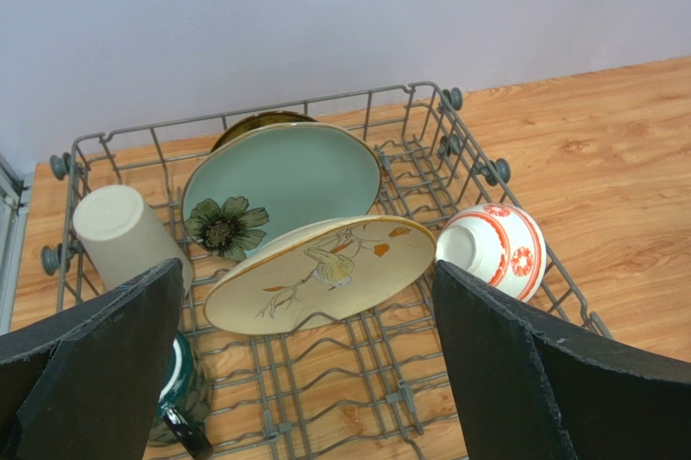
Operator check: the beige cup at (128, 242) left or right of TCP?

left

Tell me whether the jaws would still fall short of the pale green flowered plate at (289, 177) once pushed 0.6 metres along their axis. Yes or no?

no

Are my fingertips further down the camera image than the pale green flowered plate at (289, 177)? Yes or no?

yes

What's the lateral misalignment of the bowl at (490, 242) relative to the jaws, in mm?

right: 165 millimetres

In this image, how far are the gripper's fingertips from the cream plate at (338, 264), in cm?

approximately 24.4 centimetres

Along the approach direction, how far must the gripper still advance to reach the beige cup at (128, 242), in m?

approximately 0.143 metres

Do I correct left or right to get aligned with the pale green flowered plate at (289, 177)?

left

